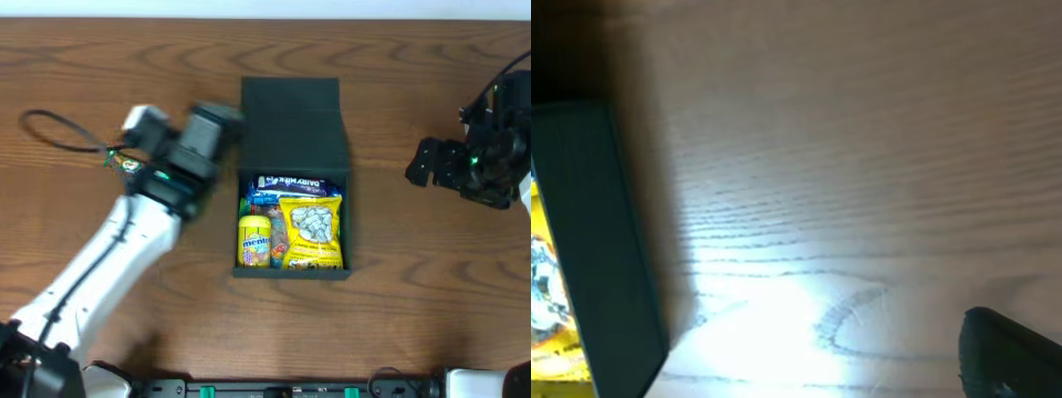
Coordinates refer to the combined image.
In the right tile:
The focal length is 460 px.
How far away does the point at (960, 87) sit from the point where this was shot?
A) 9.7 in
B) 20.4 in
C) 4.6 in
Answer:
A
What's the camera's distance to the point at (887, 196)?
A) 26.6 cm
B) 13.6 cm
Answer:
A
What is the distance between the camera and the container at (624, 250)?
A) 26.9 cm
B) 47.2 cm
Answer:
A
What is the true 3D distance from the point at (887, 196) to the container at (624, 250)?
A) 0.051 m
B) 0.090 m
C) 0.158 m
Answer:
C
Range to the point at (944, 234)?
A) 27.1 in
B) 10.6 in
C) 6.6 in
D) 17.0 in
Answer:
B
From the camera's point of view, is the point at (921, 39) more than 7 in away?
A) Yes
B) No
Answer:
A
